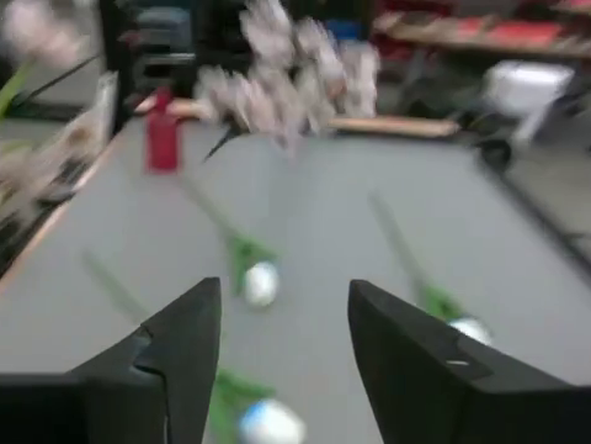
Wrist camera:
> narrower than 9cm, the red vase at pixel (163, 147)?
yes
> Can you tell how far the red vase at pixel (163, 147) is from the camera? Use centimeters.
approximately 64.4cm
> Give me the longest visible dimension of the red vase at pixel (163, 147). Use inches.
approximately 5.1in
